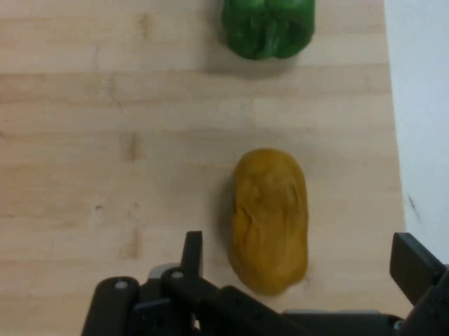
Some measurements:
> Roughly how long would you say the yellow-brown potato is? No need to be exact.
Somewhere around 92 millimetres.
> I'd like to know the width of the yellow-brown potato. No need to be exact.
I'd put it at 46 millimetres.
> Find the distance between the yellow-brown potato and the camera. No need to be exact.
About 254 millimetres from the camera.
